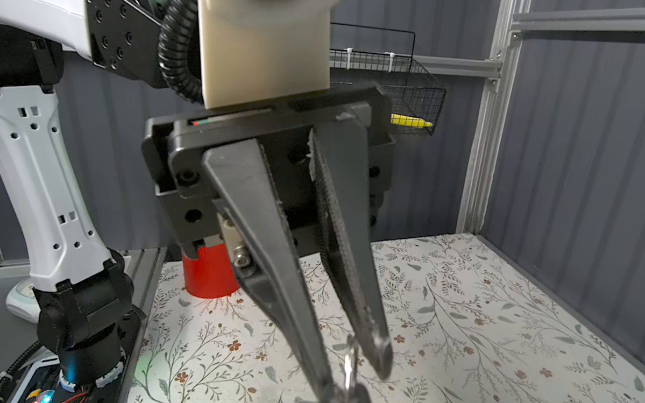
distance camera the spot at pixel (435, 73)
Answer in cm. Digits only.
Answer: 76.1
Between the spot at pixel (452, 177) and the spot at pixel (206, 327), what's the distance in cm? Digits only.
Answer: 63.1
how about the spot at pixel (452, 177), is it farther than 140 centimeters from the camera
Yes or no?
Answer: No
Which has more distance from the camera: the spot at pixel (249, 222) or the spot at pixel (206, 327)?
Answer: spot at pixel (206, 327)
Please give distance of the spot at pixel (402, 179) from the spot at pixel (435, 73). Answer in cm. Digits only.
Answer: 23.2
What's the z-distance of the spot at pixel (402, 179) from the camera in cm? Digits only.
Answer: 84.4
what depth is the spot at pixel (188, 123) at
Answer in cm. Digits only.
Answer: 14.5
